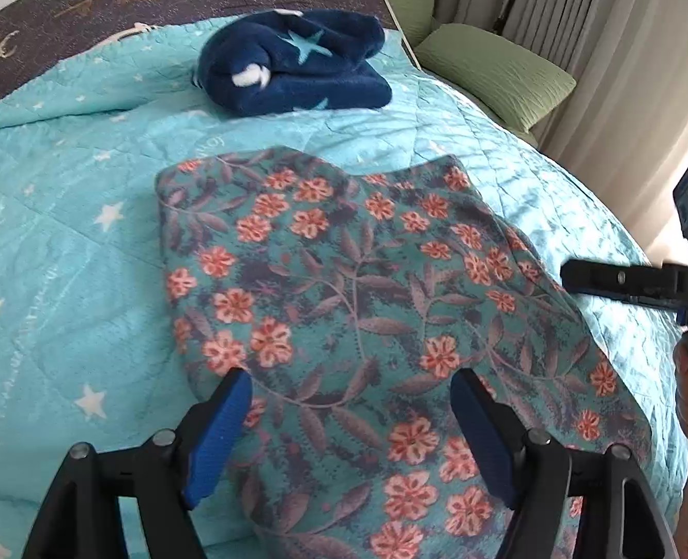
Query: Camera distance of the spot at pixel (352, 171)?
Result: Around 26.5 centimeters.
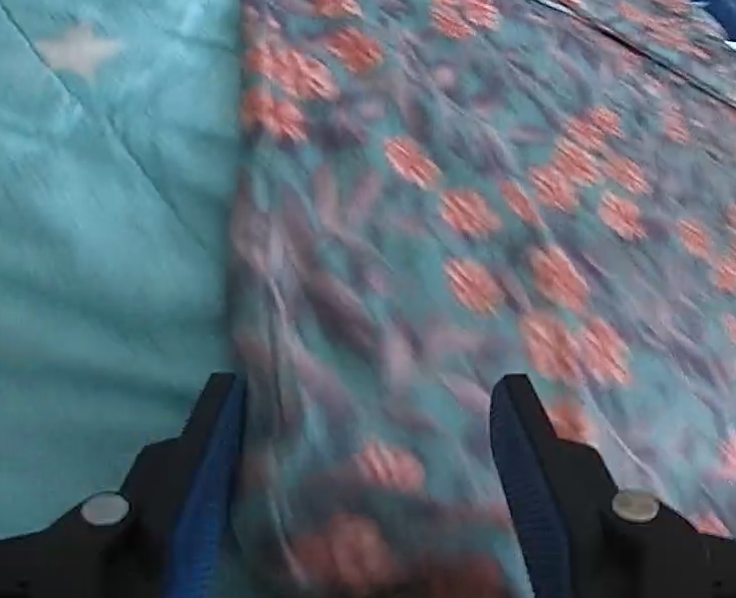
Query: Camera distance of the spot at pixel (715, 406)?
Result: Around 19.0 centimeters.
